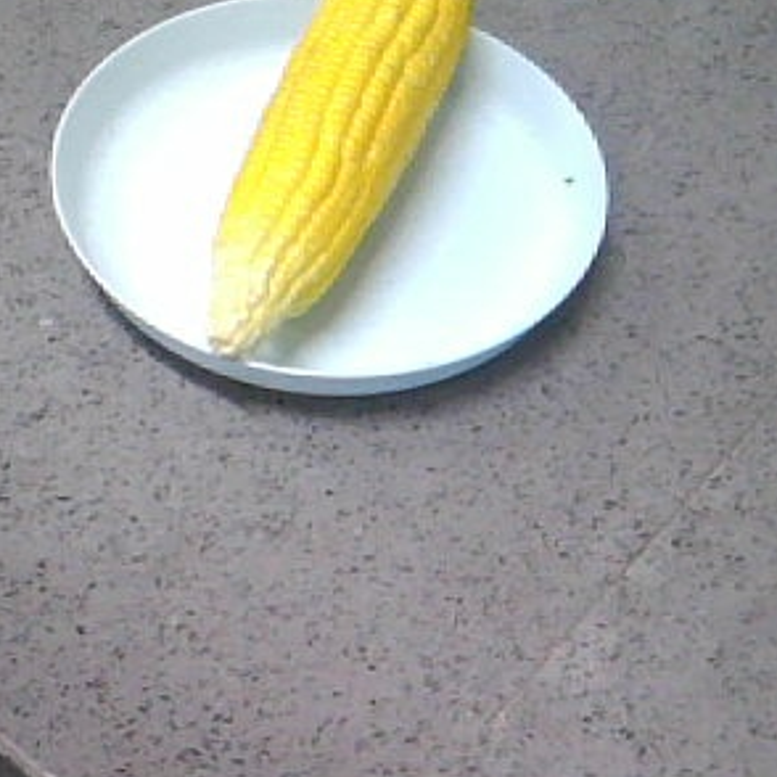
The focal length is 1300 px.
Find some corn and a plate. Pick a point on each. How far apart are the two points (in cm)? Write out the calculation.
Corn: at (371, 67), depth ≈ 41.4 cm
Plate: at (490, 231), depth ≈ 44.2 cm
Gap in the image plane ≈ 6.1 cm
Depth gap = 44.2 - 41.4 = 2.8 cm
Total distance = √(gap in the image plane² + depth gap²) = √(6.1² + 2.8²) = 6.7 cm
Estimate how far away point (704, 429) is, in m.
0.407
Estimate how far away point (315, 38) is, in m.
0.424
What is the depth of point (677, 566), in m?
0.379
